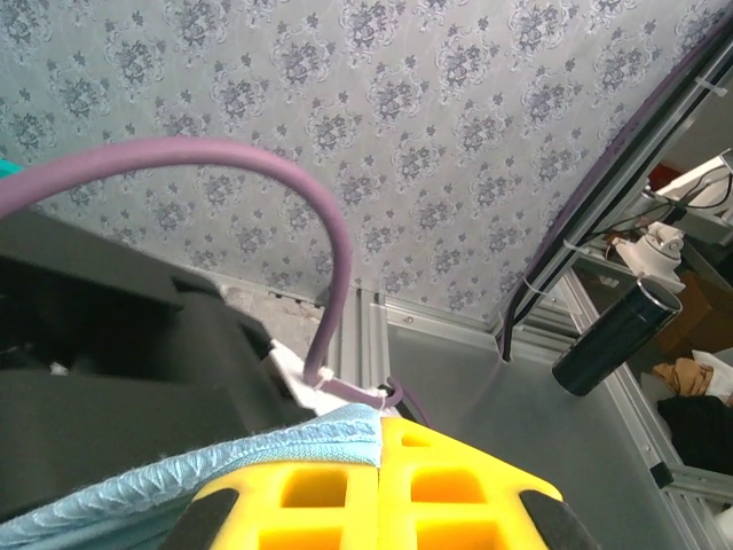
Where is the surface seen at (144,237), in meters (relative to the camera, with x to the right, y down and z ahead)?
(-0.328, -0.055, 0.645)

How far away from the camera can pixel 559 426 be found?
0.657m

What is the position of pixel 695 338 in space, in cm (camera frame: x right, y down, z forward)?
(98.5, 19.1, 135.3)

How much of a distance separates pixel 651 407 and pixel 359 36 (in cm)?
76.0

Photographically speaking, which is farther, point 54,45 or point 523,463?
point 523,463

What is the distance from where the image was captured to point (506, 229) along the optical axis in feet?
2.146

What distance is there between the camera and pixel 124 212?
61.8 cm

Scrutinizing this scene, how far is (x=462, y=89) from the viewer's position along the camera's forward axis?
1.729 feet

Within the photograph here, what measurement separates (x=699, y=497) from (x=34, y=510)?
0.839m

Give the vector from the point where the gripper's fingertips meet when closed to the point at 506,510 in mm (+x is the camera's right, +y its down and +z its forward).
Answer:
(16, -4, -34)

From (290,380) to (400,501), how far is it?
0.147 meters

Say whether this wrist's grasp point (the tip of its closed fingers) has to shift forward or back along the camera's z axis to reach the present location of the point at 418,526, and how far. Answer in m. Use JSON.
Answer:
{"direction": "back", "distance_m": 0.036}

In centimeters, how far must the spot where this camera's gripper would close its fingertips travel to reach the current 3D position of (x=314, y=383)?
13.4

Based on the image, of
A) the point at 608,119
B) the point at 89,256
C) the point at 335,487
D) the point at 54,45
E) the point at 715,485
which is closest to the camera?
the point at 335,487

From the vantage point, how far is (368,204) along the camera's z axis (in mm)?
621

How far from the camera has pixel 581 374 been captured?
708mm

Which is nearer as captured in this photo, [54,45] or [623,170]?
[54,45]

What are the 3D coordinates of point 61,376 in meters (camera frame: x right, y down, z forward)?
(-0.067, 0.022, 0.096)

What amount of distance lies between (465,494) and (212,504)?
0.038 m

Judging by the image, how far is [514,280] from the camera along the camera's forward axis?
2.350 ft

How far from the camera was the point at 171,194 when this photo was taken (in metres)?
0.603

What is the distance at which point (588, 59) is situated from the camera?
0.511 metres

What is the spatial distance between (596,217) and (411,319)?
0.981 feet

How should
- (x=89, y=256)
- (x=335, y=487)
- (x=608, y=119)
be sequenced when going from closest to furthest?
(x=335, y=487)
(x=89, y=256)
(x=608, y=119)

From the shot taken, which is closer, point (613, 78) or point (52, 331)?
point (52, 331)

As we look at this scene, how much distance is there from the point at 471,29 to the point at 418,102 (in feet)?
0.311

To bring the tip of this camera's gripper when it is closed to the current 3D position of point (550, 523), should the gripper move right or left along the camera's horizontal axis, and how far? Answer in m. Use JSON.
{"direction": "right", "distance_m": 0.021}
